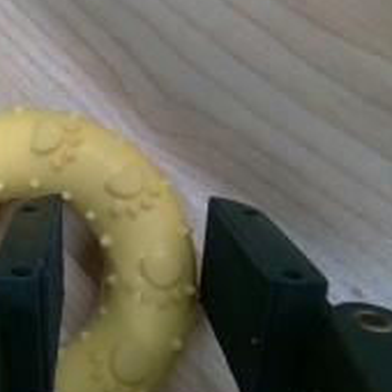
As the crow flies, the wooden table near x=321, y=95 to point x=229, y=344 is 0.07 m.
From the camera's viewpoint, the closer of point x=229, y=344 and the wooden table near x=321, y=95 is point x=229, y=344.
distance from point x=231, y=104 to point x=127, y=5 is roughly 0.04 m
From the camera's viewpoint, the closer of point x=174, y=38 and point x=236, y=280 is point x=236, y=280.
The photo places point x=296, y=135 at a depth of 0.13 m.
Point x=190, y=162 lies at a distance from point x=296, y=135 of about 0.03 m.
Point x=190, y=162 has a depth from the camera of 0.12 m.
From point x=236, y=280 to point x=174, y=38 it is 0.07 m.
